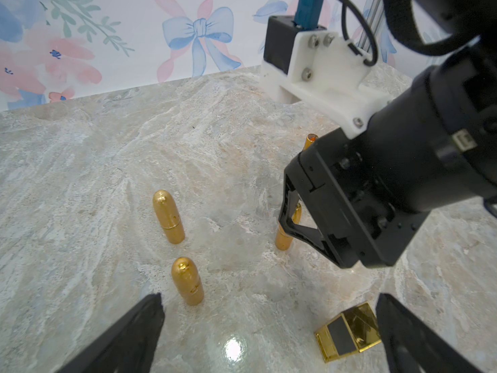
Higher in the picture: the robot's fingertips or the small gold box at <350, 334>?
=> The robot's fingertips
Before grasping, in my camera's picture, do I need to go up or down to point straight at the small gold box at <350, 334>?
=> Down
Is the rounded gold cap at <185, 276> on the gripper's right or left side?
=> Left
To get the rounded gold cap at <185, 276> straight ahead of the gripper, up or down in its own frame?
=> Down
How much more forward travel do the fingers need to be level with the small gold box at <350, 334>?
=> Approx. 1.0 inches
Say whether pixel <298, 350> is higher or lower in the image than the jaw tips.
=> Lower
